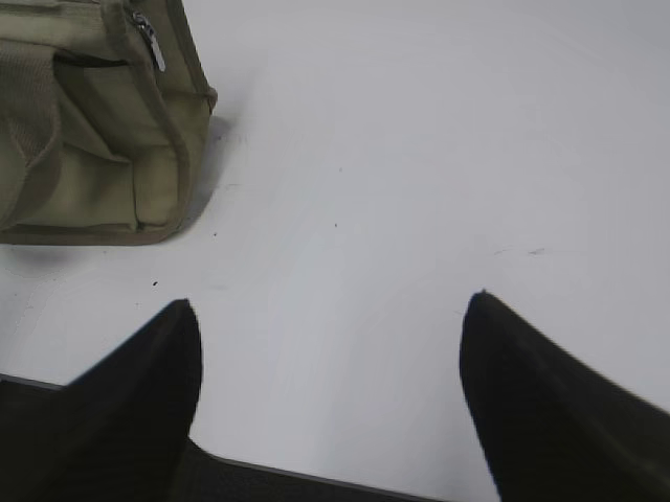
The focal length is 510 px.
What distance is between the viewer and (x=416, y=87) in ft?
1.671

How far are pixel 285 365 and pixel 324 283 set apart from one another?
6.8cm

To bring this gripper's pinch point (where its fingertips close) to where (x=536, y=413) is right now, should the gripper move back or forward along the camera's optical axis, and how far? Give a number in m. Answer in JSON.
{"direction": "back", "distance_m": 0.038}

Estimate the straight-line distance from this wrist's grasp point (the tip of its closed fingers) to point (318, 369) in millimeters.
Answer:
239

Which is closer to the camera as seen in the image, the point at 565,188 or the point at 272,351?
the point at 272,351

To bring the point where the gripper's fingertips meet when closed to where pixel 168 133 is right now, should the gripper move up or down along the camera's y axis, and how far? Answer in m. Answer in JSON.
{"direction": "up", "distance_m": 0.096}

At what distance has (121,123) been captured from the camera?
0.354 m

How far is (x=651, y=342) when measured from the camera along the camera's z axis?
1.168ft

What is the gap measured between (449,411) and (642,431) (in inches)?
11.08

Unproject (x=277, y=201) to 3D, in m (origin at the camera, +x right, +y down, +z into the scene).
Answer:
(-0.050, -0.026, 0.433)

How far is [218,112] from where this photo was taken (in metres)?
0.495

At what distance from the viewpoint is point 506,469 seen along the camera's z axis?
98 mm

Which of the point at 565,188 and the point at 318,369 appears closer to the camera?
the point at 318,369

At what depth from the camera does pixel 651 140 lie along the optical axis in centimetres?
46.2

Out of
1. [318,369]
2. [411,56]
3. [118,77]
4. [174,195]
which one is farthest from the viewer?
[411,56]

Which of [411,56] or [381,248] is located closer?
[381,248]

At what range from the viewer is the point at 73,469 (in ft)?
0.213

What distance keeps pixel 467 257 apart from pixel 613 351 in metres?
0.116

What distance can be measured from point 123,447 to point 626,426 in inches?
2.88

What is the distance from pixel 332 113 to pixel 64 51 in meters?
0.254

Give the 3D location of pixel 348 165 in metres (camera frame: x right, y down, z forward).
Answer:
(0.009, -0.059, 0.453)

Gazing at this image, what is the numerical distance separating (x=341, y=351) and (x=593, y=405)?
29.0cm

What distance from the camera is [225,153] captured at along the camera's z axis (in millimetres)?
466

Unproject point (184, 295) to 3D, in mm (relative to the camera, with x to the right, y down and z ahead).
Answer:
(-114, 48, 385)

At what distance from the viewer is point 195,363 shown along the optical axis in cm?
11.6

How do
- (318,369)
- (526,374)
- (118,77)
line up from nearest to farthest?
(526,374) → (118,77) → (318,369)

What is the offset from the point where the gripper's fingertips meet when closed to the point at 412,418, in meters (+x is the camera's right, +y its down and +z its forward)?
(0.050, 0.094, 0.209)
